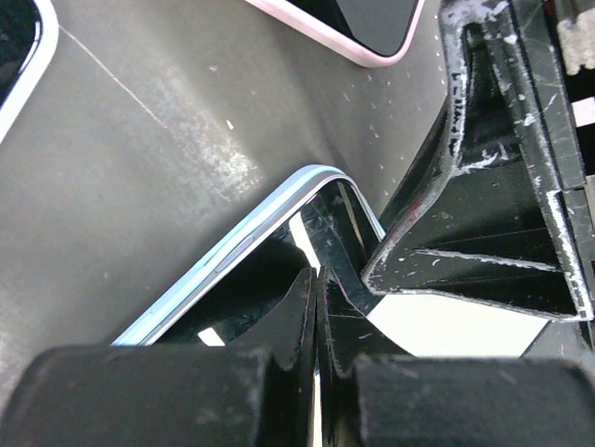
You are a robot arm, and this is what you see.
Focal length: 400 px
what is distance of the surface at (x=50, y=259) to the camera Answer: 122 mm
the surface at (x=478, y=131) vs the surface at (x=558, y=65), which is further away Answer: the surface at (x=478, y=131)
Of the surface at (x=283, y=25) and the surface at (x=128, y=76), is the latter farther from the camera? Answer: no
Depth estimate for the surface at (x=166, y=134), please. Answer: 130 mm
How far back from the lens is the surface at (x=381, y=10)? Answer: 147 mm
